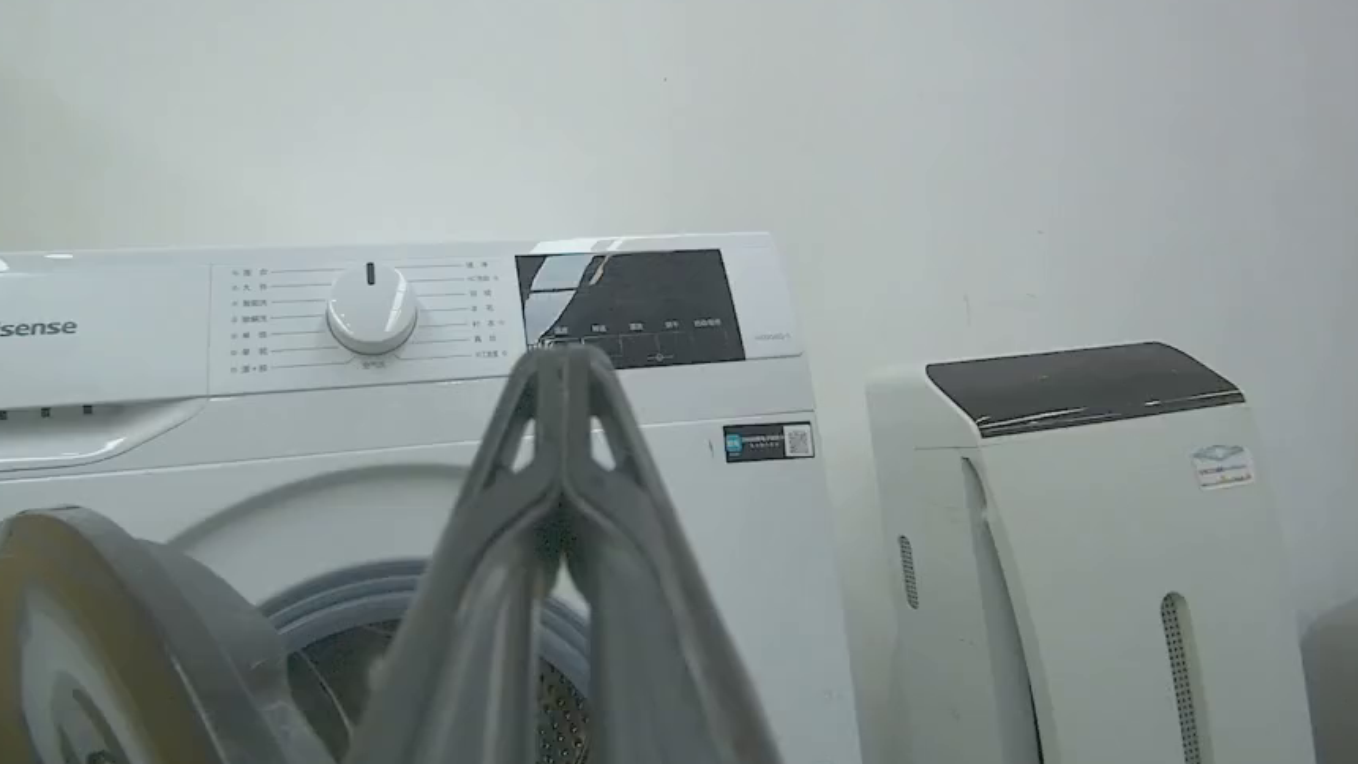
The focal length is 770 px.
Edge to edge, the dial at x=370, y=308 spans 54 millimetres.
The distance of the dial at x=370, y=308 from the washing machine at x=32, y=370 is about 193 millimetres.
